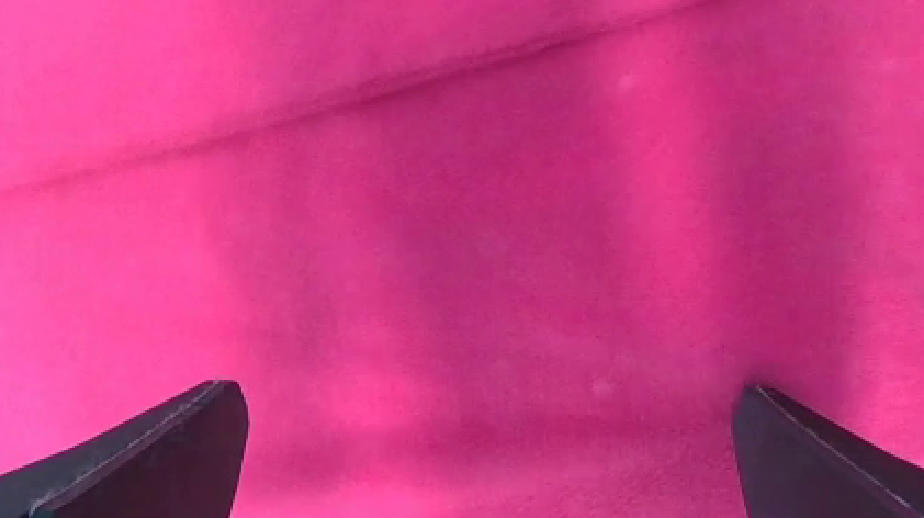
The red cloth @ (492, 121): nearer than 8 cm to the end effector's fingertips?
Yes
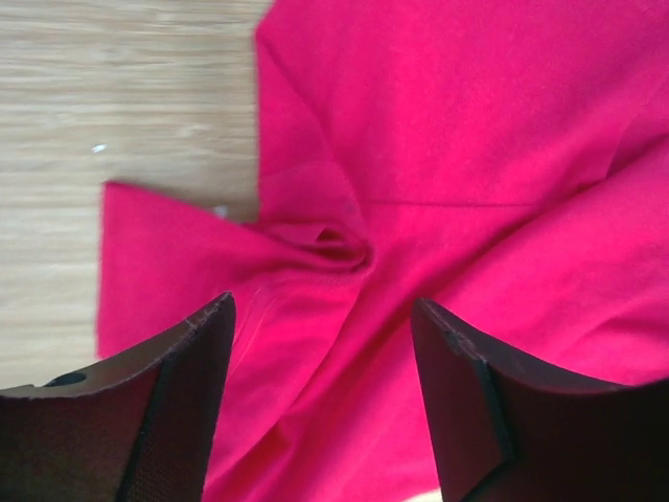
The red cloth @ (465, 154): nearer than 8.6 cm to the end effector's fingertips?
No
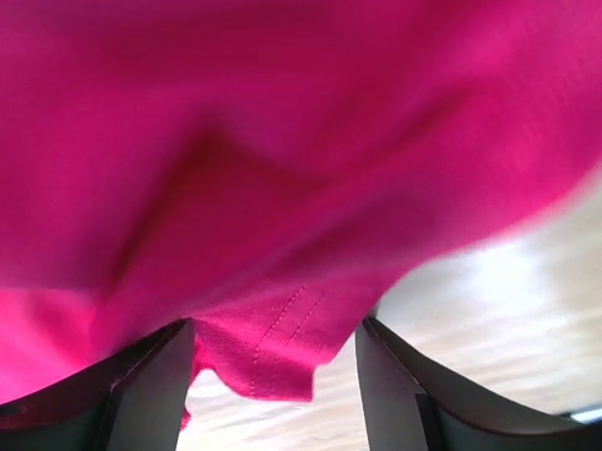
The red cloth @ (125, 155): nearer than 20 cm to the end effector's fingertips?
Yes
